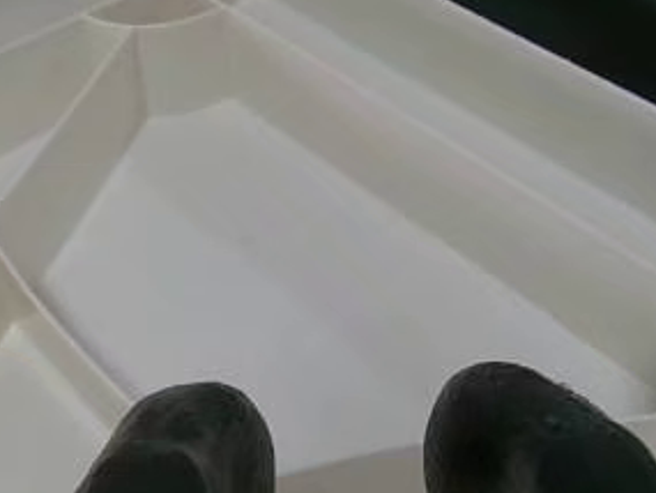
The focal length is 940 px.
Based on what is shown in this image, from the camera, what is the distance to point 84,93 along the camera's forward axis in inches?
10.21

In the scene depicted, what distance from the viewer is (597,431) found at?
78mm

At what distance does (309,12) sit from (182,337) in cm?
13.6

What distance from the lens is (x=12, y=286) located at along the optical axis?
21.3 cm

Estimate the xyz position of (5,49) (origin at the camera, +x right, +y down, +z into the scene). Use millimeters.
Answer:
(-91, -55, 261)

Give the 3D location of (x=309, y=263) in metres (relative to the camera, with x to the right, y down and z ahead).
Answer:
(-0.005, 0.005, 0.226)

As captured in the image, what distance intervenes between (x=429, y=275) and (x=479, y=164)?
3.1 cm

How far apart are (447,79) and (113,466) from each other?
213 mm

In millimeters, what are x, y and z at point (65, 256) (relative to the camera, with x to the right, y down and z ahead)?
(-65, 3, 227)

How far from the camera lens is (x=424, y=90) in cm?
27.5

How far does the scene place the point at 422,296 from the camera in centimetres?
21.6

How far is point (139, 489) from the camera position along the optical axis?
7.0cm

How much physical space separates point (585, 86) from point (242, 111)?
9.2cm

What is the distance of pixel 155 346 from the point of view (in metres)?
0.204

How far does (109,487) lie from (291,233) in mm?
165

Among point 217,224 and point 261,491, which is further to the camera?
point 217,224

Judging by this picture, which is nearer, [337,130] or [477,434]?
[477,434]

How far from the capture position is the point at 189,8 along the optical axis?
0.284 m

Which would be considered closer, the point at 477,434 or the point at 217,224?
the point at 477,434

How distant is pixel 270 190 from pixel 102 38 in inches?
2.95

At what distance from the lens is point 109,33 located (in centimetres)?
27.5
